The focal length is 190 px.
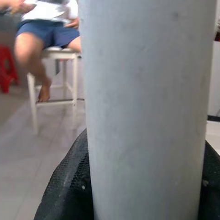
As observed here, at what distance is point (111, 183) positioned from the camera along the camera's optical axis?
0.056 metres

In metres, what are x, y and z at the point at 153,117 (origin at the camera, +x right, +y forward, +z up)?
(0.013, 0.054, -0.002)

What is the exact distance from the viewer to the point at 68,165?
0.212 ft

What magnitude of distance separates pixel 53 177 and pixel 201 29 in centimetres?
6.7

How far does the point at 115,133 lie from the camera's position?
2.21 inches

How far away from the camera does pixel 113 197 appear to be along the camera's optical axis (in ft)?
0.184

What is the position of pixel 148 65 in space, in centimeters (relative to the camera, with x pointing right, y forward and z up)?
(1.1, 5.0, 1.2)

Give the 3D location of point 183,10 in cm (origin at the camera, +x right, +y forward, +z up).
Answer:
(1.9, 4.6, 2.5)

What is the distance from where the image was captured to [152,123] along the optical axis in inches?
2.14

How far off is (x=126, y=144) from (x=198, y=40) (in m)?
0.036

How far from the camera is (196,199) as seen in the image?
2.34 inches

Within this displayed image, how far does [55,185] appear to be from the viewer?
0.201ft

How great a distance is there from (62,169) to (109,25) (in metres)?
0.049

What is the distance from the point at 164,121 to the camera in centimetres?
5.4

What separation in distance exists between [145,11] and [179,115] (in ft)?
0.100

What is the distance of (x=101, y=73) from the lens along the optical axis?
5.5cm

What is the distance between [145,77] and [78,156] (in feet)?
0.118
